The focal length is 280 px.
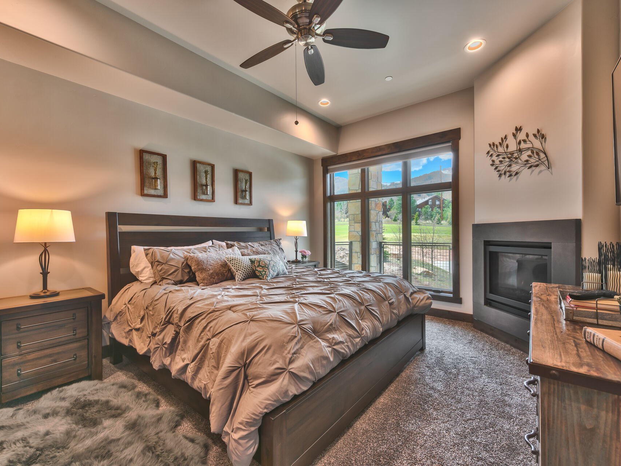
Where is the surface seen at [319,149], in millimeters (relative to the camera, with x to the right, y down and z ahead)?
(160, -1404, 4652)

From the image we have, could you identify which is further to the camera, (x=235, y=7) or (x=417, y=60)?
(x=417, y=60)

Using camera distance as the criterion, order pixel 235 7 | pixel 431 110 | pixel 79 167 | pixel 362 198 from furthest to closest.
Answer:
pixel 362 198 > pixel 431 110 > pixel 79 167 > pixel 235 7

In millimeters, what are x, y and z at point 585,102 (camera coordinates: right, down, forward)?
(2240, -1065, 2248)

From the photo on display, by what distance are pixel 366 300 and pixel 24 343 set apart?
244 cm

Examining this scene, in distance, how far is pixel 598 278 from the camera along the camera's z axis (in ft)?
5.27

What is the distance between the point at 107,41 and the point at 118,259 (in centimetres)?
185

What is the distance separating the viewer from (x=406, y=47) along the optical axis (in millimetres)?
2737

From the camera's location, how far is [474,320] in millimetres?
3409

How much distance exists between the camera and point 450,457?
1.47 meters

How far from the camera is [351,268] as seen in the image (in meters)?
4.97

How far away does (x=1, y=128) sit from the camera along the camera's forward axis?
2.20 m

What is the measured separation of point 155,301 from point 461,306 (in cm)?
363

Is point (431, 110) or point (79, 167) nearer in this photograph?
point (79, 167)

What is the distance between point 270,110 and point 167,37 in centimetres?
130

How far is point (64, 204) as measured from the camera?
8.20 feet

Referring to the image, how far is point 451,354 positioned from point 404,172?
2662 mm

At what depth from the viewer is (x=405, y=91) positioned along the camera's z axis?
362 cm

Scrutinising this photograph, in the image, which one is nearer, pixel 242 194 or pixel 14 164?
pixel 14 164

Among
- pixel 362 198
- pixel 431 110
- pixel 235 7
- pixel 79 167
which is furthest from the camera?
pixel 362 198

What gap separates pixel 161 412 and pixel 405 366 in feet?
6.36

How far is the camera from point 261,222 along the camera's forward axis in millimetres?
4193

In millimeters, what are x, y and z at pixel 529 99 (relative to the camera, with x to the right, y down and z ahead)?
(2120, -1293, 2678)
